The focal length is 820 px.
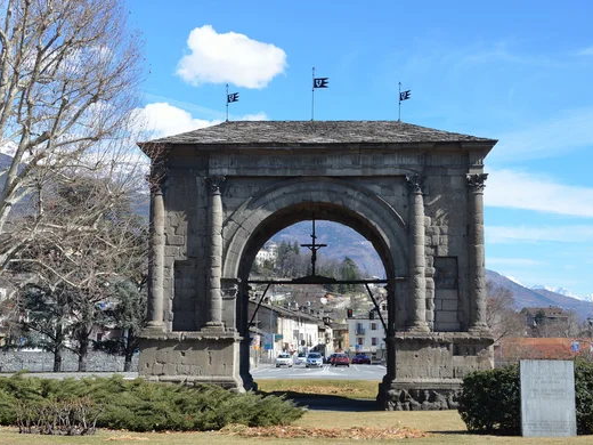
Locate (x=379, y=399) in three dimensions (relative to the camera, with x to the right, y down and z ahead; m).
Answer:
(2.79, 5.99, 27.57)

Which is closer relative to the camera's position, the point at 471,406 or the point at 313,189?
the point at 471,406

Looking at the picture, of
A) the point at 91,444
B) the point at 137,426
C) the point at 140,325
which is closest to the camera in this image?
the point at 91,444

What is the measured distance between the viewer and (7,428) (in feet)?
54.7

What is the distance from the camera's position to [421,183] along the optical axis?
1053 inches

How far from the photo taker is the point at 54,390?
18143 mm

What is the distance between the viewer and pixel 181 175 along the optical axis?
27.3 metres

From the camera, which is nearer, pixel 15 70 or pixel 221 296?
pixel 15 70

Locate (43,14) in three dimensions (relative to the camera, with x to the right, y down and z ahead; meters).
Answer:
(-6.29, -5.19, 20.28)

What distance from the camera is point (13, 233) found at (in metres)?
21.1

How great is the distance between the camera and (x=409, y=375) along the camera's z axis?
25781mm

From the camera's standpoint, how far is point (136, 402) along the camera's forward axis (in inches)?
685

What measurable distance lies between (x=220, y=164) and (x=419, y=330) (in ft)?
27.6

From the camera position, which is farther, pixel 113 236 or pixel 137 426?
pixel 113 236

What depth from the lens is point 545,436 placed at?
16308 millimetres

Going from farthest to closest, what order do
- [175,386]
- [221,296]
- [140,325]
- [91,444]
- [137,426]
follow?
[140,325] → [221,296] → [175,386] → [137,426] → [91,444]

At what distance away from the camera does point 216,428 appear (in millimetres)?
17892

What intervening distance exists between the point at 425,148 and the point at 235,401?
39.5 ft

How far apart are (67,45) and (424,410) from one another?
15.0 meters

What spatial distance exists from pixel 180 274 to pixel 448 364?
9.14 m

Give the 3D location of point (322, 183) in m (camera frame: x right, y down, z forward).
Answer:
(0.85, -1.31, 27.07)

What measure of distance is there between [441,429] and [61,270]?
1238 centimetres

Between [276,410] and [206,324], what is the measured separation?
7929mm
